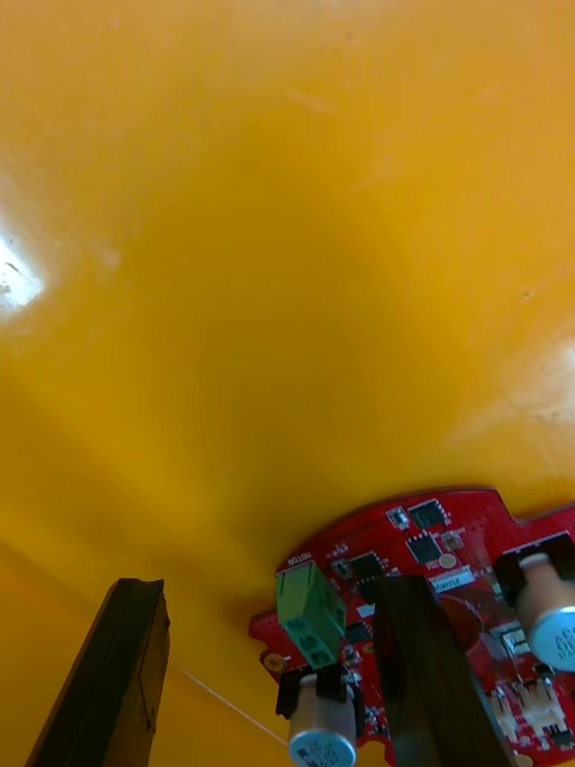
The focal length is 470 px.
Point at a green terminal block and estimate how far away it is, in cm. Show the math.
Position in the image: (304, 603)
Opposite edges: (282, 572), (338, 651)
Span in the image = sqrt((338 - 282)^2 + (651 - 572)^2) = 97 px
Real span ≈ 2.1 cm
Distance = focal length * real span / span in the image = 470 * 2.1 / 97 = 10.2 cm
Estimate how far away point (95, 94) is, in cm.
6.7
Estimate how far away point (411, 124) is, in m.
0.067
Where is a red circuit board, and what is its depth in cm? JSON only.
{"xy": [464, 539], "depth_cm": 9.9}
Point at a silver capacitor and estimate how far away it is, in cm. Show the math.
Position in the image: (318, 731)
Opposite edges: (290, 720), (355, 720)
Span in the image = 355 - 290 = 65 px
Real span ≈ 1.6 cm
Distance = focal length * real span / span in the image = 470 * 1.6 / 65 = 11.6 cm
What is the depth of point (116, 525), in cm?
10.9
